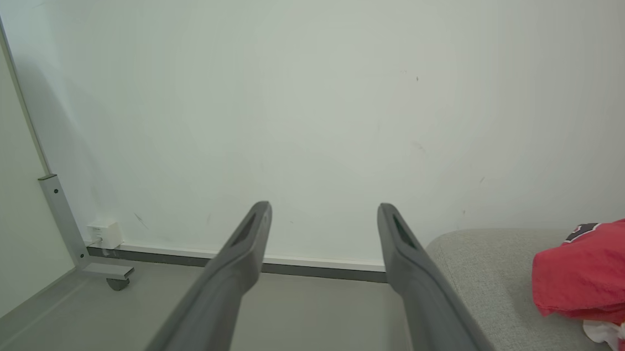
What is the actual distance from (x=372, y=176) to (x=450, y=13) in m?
0.395

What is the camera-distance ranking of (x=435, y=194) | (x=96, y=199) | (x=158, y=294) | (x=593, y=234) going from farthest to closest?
(x=96, y=199) > (x=158, y=294) > (x=435, y=194) > (x=593, y=234)

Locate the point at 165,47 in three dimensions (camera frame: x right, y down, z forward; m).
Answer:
(-0.377, -0.326, 0.727)

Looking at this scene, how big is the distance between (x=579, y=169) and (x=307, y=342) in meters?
0.779

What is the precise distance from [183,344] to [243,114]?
28.66 inches

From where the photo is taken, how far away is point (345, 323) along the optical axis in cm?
68.7

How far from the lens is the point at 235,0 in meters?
0.654

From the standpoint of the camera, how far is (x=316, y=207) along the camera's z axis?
2.571ft

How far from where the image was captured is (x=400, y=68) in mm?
621

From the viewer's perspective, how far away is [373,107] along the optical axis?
66.2 centimetres

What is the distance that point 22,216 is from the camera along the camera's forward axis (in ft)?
2.349

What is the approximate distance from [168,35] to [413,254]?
2.745ft

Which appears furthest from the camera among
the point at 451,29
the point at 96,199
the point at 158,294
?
the point at 96,199

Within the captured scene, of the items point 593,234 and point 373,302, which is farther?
point 373,302

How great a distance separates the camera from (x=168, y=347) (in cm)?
5.5

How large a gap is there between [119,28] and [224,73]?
30.5cm

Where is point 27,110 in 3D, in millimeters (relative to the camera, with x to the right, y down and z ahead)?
(-765, -175, 743)

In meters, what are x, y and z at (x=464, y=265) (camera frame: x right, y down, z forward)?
(0.228, 0.135, 0.388)

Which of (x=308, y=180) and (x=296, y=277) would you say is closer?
(x=308, y=180)

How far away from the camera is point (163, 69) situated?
748 millimetres

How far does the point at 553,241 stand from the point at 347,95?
500 mm

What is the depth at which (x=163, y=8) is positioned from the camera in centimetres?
69.5

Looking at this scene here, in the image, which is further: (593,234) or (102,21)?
(102,21)
